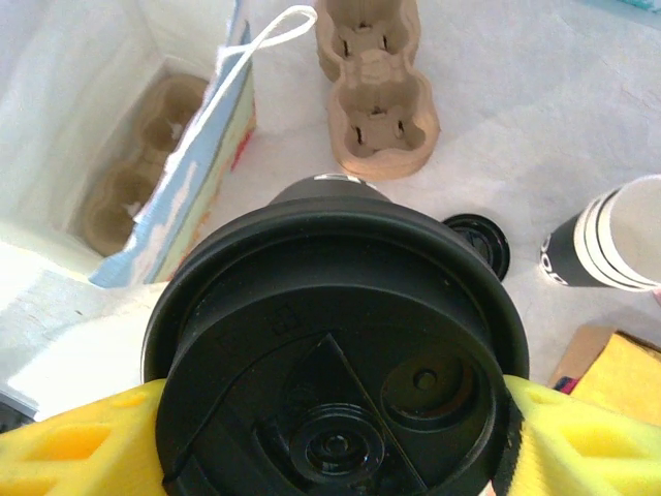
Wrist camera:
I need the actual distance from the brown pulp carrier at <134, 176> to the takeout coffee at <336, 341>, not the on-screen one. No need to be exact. 17 inches.
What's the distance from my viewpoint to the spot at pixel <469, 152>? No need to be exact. 19 inches.
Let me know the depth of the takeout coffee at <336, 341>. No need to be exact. 3 inches.
